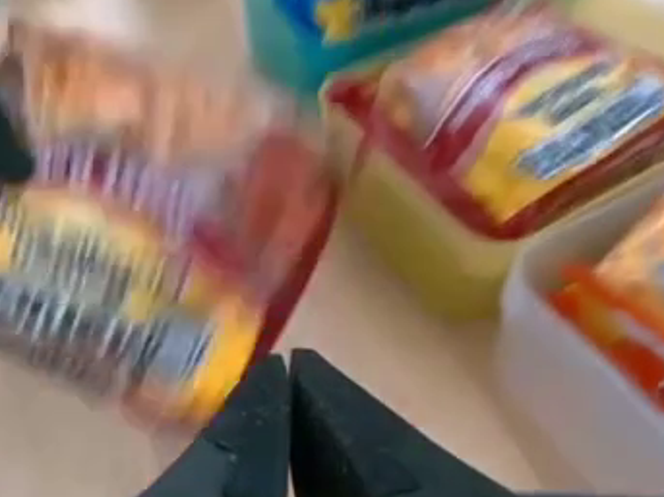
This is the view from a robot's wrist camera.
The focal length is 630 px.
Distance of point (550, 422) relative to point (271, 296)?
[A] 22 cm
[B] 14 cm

[B]

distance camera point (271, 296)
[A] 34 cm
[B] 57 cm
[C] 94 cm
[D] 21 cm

[D]

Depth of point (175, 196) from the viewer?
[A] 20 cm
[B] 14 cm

[A]

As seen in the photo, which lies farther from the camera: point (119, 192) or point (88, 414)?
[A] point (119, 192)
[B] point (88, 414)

[B]

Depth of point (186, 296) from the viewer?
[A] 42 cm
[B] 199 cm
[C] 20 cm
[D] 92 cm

[C]

